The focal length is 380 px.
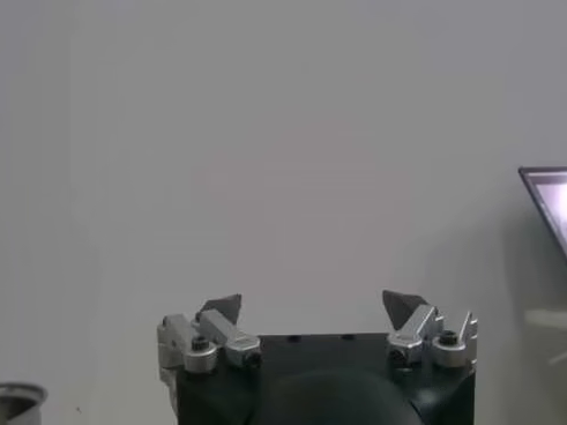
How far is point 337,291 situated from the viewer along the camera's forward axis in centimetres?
63.7

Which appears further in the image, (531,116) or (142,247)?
(531,116)

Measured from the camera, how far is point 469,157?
0.687 m

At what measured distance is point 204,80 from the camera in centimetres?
67.9

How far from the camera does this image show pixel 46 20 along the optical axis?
0.687 m

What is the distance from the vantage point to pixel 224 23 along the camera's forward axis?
69.9 centimetres

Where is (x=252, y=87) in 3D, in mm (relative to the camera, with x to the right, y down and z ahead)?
(-54, -222, 682)

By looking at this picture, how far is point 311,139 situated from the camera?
0.673 metres

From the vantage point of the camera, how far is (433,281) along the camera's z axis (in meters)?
0.648

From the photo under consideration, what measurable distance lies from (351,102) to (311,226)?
0.240m

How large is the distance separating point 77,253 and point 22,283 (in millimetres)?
95

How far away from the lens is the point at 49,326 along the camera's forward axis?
609 millimetres

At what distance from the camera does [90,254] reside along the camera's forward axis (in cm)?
62.6

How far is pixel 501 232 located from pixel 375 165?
0.861 feet

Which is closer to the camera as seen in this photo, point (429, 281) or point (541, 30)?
point (429, 281)

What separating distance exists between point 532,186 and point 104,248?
70.9 cm

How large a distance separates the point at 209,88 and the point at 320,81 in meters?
0.198

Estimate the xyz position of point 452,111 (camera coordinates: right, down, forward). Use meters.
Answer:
(0.317, -0.189, 0.699)

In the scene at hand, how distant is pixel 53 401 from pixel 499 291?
29.71 inches

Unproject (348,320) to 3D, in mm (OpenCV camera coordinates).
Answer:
(109, 181, 630)
